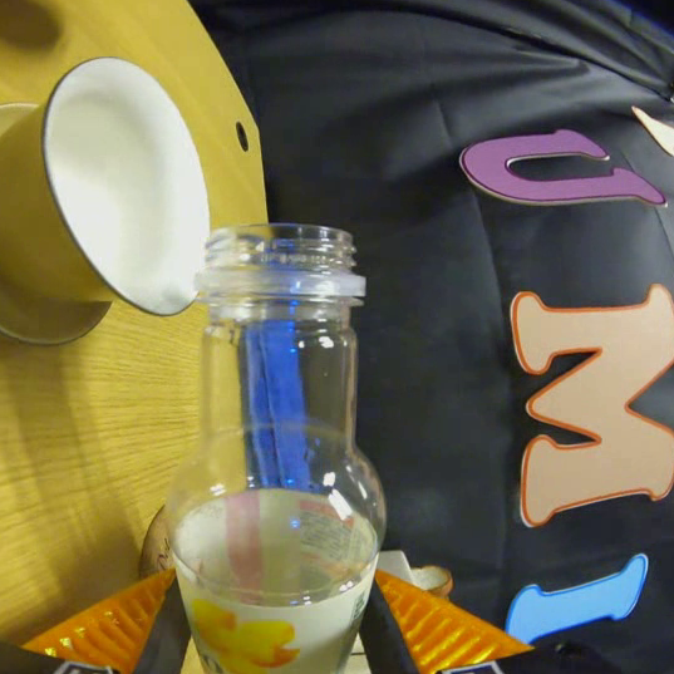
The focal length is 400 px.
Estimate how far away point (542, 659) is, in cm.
6.1
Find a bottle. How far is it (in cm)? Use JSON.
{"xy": [276, 498], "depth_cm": 9.1}
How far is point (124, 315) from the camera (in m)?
0.20
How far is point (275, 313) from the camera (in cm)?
8.7
